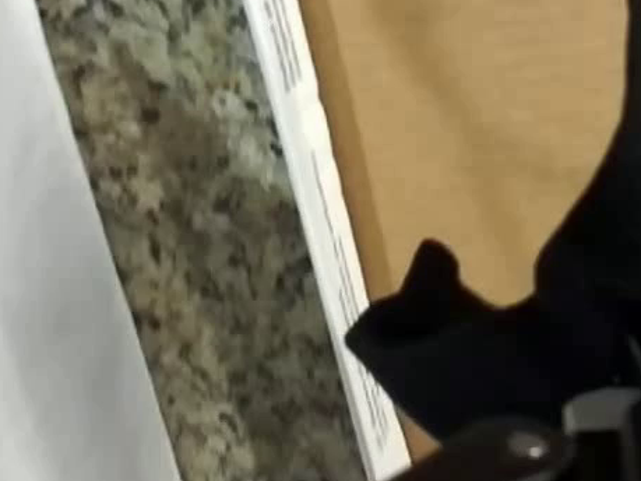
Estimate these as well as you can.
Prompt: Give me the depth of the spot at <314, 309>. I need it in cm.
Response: 36.9 centimetres

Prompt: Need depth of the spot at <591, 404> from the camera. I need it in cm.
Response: 14.1 centimetres

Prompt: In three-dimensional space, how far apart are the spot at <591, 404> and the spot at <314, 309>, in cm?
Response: 23.1 centimetres

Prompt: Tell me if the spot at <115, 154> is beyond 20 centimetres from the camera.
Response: yes

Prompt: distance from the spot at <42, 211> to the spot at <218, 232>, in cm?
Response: 6.0 centimetres

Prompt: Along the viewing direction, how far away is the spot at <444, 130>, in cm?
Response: 33.3 centimetres

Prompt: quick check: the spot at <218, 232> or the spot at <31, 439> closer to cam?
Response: the spot at <31, 439>

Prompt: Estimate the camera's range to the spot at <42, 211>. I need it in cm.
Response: 32.5 centimetres

